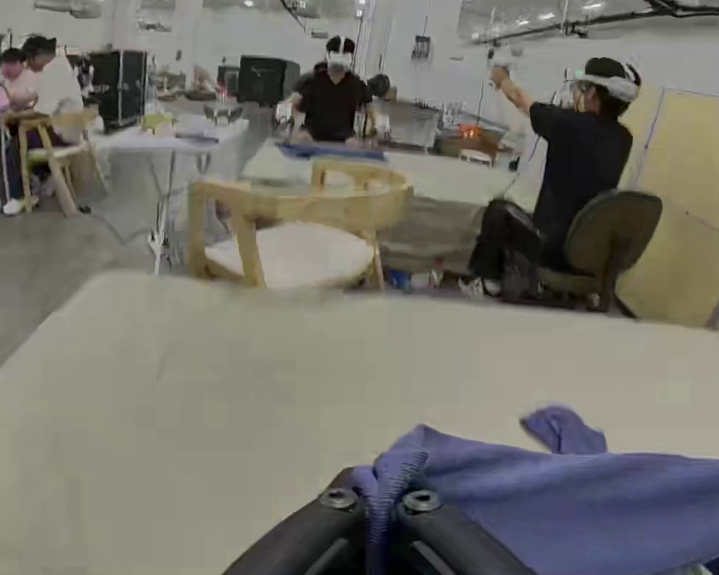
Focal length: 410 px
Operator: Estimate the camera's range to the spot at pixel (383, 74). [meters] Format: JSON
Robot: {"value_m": 5.109}
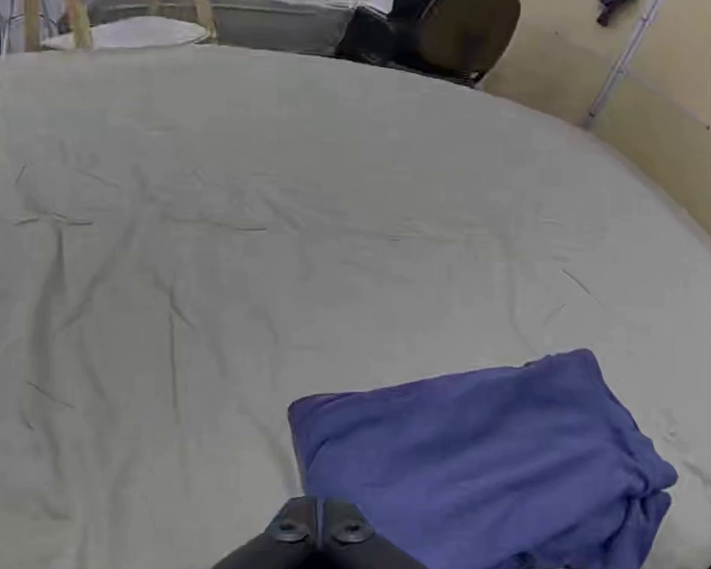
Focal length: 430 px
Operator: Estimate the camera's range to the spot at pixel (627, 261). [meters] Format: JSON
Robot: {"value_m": 0.617}
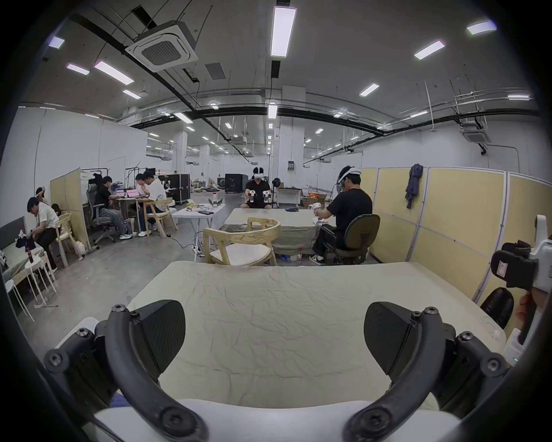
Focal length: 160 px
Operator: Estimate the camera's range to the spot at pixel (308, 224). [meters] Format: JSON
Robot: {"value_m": 2.086}
